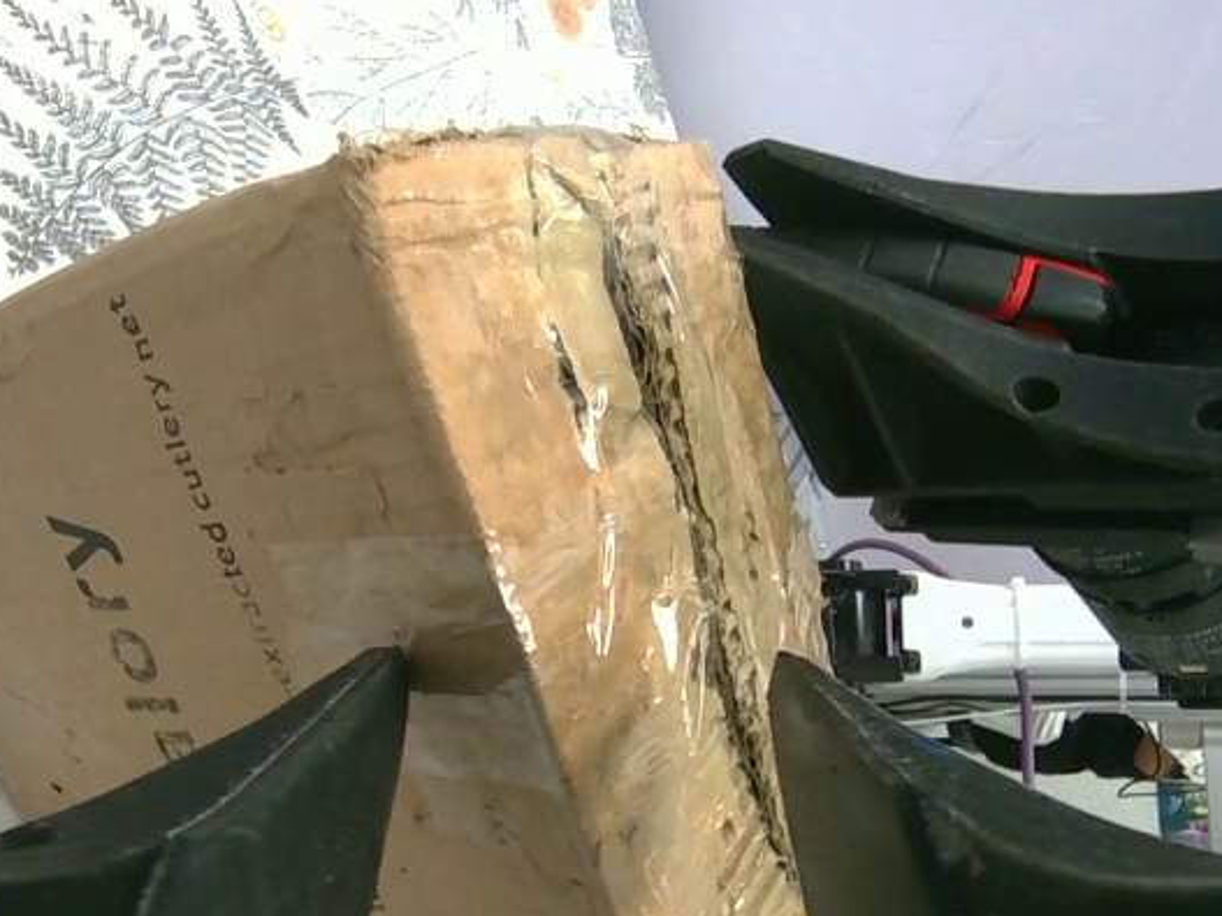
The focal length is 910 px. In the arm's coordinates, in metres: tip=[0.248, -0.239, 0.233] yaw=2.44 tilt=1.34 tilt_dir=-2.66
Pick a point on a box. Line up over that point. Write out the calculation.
Box: at (425, 395)
Where the gripper would land: (1, 713)
Gap right in the image ≈ -0.045 m, ignoring height (the point only appears right of the landing spot because of the viewpoint)
Gap up in the image ≈ 0.030 m
Image right, in the arm's axes = (cos(yaw), sin(yaw)) = (cos(2.44), sin(2.44)) = (-0.764, 0.645)
Image up, in the arm's axes = (-sin(yaw), cos(yaw)) = (-0.645, -0.764)
Move = gap right × image right + gap up × image up = -0.045 × (-0.764, 0.645) + 0.030 × (-0.645, -0.764) = (0.015, -0.052) m
Goal = tip + move = (0.248, -0.239) + (0.015, -0.052) = (0.263, -0.291) m
Length of the move = √(0.015² + (-0.052)²) = 0.054 m
Lined up before moving (within 0.02 m)? 0.054 ≥ 0.02, so no
